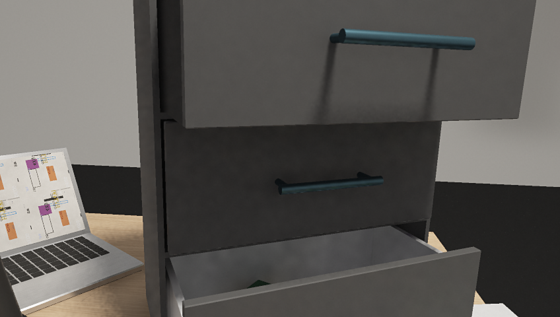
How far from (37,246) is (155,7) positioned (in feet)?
2.003

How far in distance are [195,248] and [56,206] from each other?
0.526m

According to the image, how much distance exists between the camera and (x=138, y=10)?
0.507 m

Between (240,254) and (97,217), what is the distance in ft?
1.758

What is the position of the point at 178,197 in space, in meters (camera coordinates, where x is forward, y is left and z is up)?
(0.438, 0.106, -0.041)

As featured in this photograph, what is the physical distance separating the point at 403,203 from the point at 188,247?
0.285 meters

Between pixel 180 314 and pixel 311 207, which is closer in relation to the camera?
pixel 180 314

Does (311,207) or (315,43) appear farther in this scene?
(311,207)

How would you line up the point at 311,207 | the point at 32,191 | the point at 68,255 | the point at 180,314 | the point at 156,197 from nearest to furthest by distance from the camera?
the point at 180,314, the point at 156,197, the point at 311,207, the point at 68,255, the point at 32,191

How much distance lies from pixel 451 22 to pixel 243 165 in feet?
0.818

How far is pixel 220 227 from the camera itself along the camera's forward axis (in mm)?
463

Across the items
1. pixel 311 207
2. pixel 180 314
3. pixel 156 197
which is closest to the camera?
pixel 180 314

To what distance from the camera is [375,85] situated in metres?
0.373

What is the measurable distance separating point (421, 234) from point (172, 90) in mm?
416

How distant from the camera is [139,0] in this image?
1.590 feet

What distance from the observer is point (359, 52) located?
360 mm

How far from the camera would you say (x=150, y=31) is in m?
0.404

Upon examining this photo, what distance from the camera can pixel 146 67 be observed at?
459 millimetres

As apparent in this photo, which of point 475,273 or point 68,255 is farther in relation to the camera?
point 68,255

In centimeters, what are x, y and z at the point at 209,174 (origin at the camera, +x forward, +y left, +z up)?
(44.5, 7.5, -1.7)

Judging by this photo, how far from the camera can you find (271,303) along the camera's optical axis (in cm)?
40.6

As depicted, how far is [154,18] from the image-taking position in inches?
15.88

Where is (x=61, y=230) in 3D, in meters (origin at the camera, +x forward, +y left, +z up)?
(0.836, 0.436, -0.144)
